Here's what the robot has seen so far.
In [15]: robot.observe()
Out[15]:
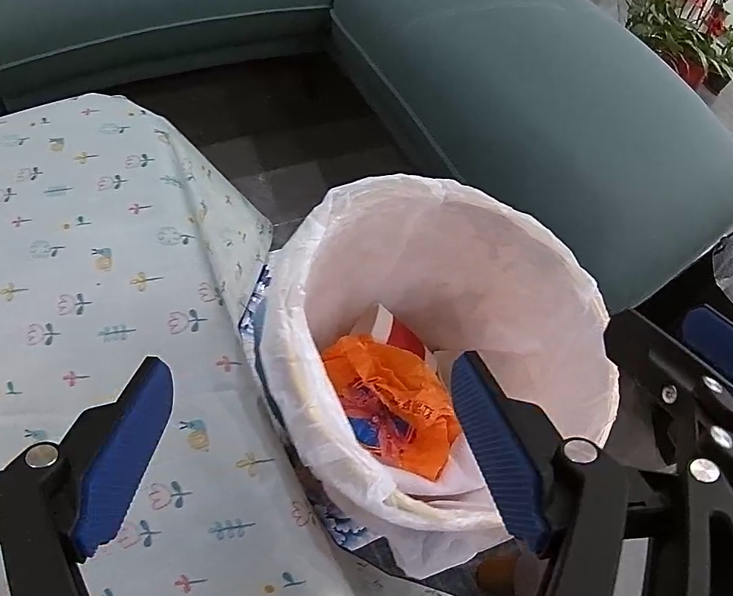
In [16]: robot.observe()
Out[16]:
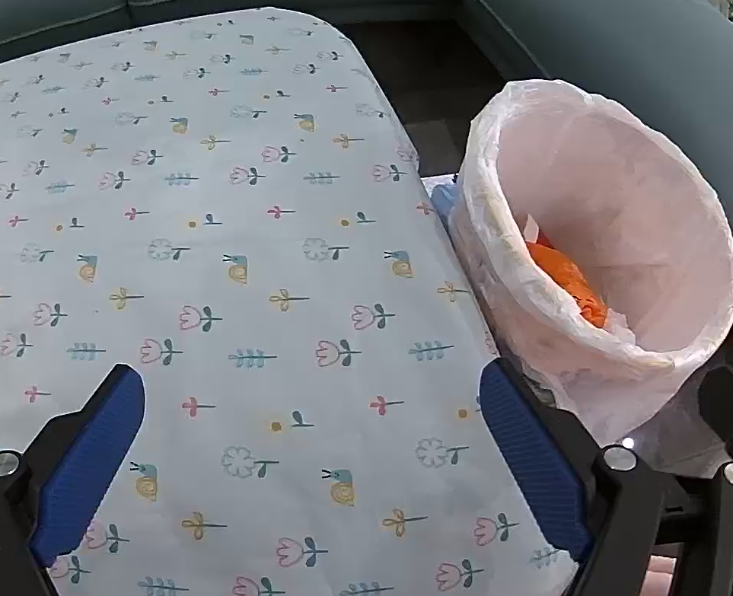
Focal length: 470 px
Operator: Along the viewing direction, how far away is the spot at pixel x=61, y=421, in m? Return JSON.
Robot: {"result_m": 0.080}
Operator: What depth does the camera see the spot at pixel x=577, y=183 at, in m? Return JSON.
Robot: {"result_m": 0.425}
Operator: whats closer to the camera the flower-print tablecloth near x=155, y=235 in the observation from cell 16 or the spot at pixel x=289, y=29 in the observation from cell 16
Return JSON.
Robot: {"result": "flower-print tablecloth near x=155, y=235 in the observation from cell 16"}
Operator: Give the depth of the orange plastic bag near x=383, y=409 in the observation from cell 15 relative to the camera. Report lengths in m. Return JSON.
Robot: {"result_m": 0.402}
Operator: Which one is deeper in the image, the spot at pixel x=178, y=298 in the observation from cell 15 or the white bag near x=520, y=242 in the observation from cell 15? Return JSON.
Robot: {"result": "white bag near x=520, y=242 in the observation from cell 15"}
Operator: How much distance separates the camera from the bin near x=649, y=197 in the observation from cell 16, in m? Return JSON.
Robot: {"result_m": 0.386}
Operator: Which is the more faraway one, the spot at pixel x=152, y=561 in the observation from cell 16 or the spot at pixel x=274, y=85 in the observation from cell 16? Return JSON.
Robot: {"result": "spot at pixel x=274, y=85 in the observation from cell 16"}
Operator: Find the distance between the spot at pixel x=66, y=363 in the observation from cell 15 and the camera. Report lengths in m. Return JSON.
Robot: {"result_m": 0.242}
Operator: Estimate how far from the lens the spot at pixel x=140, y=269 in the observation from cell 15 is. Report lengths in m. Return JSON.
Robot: {"result_m": 0.285}
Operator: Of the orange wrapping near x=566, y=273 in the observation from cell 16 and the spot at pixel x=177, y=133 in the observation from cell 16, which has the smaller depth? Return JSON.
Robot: {"result": "spot at pixel x=177, y=133 in the observation from cell 16"}
